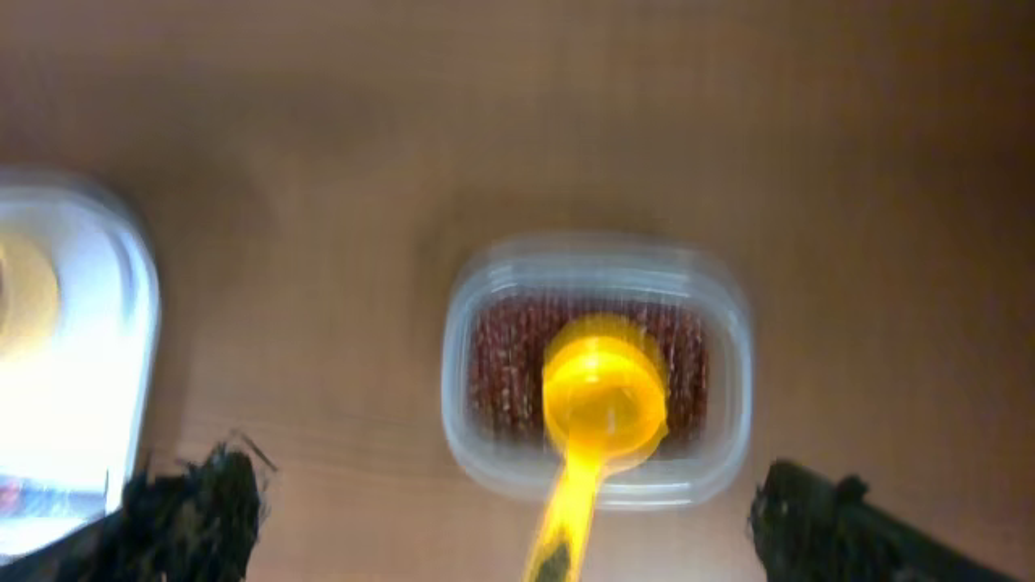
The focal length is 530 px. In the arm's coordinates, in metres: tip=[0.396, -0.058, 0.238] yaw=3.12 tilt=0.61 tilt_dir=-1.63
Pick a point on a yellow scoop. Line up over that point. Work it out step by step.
Yellow scoop: at (602, 371)
Going straight down, the gripper lands at: (505, 418)
Error right in the picture ≈ 0.051 m
Error up in the picture ≈ 0.026 m
Picture right, in the arm's axes = (cos(yaw), sin(yaw)) = (cos(3.12), sin(3.12)) = (-1.000, 0.022)
Picture up, in the arm's axes = (-sin(yaw), cos(yaw)) = (-0.022, -1.000)
Move = error right × picture right + error up × picture up = 0.051 × (-1.000, 0.022) + 0.026 × (-0.022, -1.000) = (-0.052, -0.025) m
Goal = tip + move = (0.396, -0.058) + (-0.052, -0.025) = (0.344, -0.083) m
Length of the move = √((-0.052)² + (-0.025)²) = 0.058 m
Lined up to begin with (within 0.02 m)? 0.058 ≥ 0.02, so no
